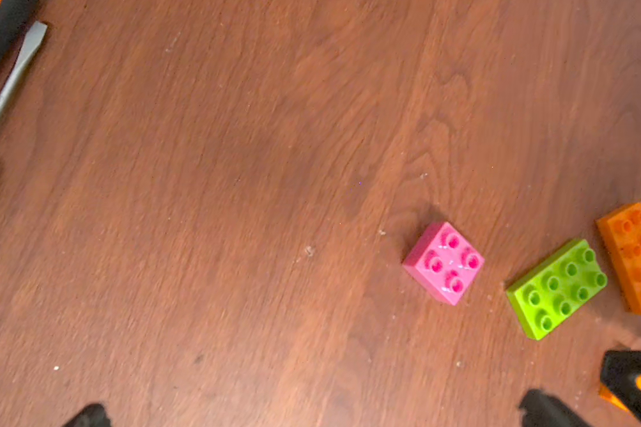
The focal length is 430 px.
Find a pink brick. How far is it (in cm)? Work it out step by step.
Pixel: (443, 263)
Edge pixels: (417, 243), (471, 282)
Apparent size = sqrt((471 - 417)^2 + (282 - 243)^2) = 67 px
True size ≈ 3.8 cm
Distance from the camera = focal length * true size / apparent size = 430 * 3.8 / 67 = 24.4 cm
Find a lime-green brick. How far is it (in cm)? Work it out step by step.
Pixel: (558, 287)
Edge pixels: (538, 264), (574, 311)
Apparent size = sqrt((574 - 538)^2 + (311 - 264)^2) = 59 px
True size ≈ 3.8 cm
Distance from the camera = focal length * true size / apparent size = 430 * 3.8 / 59 = 27.7 cm
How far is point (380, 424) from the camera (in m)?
0.245
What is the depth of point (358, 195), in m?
0.258
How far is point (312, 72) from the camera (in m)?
0.260
